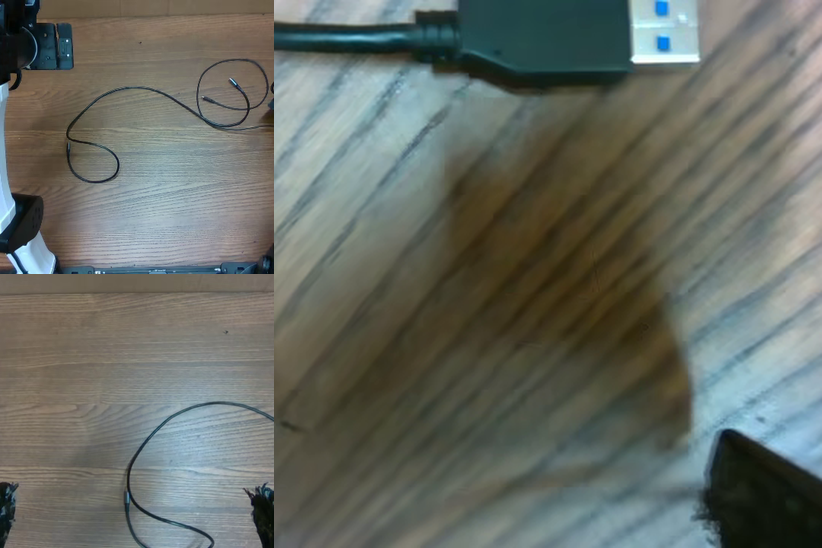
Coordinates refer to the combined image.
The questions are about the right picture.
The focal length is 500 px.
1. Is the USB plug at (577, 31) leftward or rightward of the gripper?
right
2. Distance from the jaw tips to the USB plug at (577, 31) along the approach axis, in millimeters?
25
